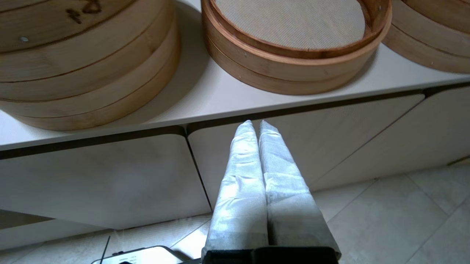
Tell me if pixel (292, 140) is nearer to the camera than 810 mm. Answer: Yes
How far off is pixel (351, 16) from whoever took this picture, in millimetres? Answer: 356 mm
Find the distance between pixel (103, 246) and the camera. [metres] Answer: 1.116 m
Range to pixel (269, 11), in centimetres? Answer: 35.1 cm
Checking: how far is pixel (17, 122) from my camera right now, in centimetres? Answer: 30.2 cm
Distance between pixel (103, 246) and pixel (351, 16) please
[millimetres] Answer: 1323 mm
